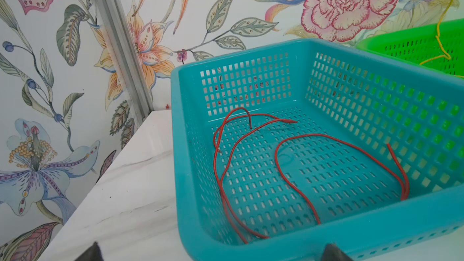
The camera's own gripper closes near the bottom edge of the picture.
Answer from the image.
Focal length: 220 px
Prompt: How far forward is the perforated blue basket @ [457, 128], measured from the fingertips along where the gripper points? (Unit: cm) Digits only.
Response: 11.1

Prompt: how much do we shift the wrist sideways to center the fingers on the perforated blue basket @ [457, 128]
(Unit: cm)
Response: right 21.3

